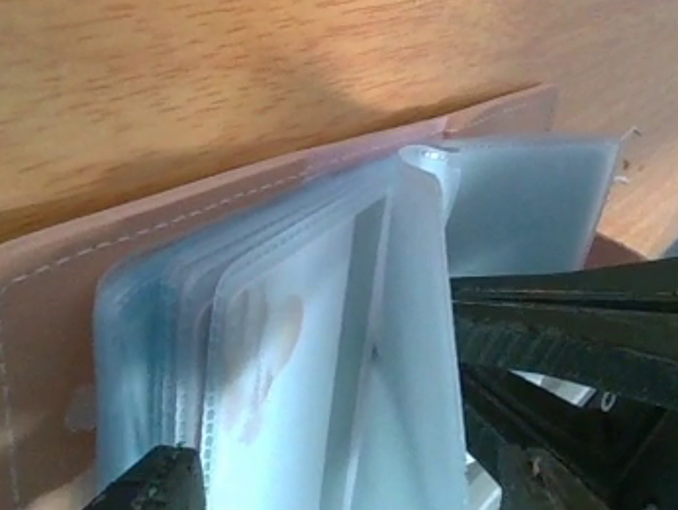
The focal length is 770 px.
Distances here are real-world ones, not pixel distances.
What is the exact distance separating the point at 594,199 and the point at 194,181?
0.113 m

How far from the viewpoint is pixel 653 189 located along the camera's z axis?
0.327 meters

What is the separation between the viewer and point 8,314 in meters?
0.089

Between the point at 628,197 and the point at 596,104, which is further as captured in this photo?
the point at 628,197

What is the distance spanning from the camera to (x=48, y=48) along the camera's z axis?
0.083 m

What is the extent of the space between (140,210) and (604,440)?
0.381 feet

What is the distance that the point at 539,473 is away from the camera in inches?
3.28

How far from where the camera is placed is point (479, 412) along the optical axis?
0.520 ft

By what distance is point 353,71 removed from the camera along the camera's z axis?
0.421 feet

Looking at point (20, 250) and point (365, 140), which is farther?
point (365, 140)

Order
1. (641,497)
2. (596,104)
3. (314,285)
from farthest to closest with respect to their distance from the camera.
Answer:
(596,104) → (641,497) → (314,285)

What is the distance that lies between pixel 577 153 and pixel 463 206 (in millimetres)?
34

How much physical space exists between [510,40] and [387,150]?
5.0cm

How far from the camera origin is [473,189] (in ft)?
0.519

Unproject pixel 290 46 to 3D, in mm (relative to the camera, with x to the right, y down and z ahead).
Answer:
(-7, -31, 114)

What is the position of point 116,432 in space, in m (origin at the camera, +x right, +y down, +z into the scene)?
(-0.028, 0.023, 0.099)

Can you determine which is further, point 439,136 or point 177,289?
point 439,136

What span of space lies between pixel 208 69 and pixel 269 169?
21 millimetres

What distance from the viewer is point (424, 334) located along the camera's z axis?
126 millimetres

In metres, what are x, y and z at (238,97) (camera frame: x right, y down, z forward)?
(-0.014, -0.023, 0.109)

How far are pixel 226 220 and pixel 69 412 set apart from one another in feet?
0.110

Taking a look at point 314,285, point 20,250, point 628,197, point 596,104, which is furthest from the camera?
point 628,197

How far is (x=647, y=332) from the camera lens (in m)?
0.135
